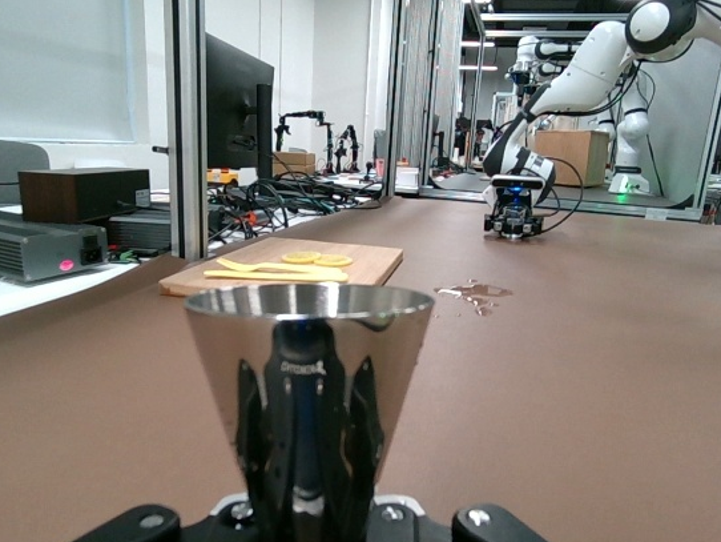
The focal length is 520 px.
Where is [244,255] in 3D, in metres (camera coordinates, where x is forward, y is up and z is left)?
(0.753, 0.023, 0.170)

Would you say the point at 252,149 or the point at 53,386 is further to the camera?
the point at 252,149

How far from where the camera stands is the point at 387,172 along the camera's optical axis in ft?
6.016

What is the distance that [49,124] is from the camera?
8.508 feet

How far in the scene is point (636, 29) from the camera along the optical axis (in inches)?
40.47

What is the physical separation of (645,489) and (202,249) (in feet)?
2.030

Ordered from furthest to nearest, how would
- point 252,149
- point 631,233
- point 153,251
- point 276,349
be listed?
1. point 252,149
2. point 631,233
3. point 153,251
4. point 276,349

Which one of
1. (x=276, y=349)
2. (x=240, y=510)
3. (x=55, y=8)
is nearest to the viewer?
(x=276, y=349)

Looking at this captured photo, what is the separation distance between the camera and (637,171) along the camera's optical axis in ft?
8.981

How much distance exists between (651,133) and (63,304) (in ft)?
9.801

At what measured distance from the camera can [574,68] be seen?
1165mm

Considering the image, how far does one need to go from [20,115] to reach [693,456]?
2.912 meters

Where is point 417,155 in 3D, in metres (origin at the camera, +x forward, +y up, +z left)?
(2.541, 0.566, -0.277)

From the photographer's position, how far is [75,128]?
2.745 metres

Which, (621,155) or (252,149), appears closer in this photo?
(252,149)

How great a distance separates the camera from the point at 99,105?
2.908m

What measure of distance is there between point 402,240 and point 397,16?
1.059m

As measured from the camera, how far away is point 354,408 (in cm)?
8.6

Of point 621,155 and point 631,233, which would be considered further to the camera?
point 621,155

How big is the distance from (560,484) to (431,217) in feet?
3.803

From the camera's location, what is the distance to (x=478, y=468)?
0.306m

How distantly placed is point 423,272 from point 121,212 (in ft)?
1.599

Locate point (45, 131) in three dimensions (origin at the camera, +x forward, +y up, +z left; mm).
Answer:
(2567, 703, 1584)
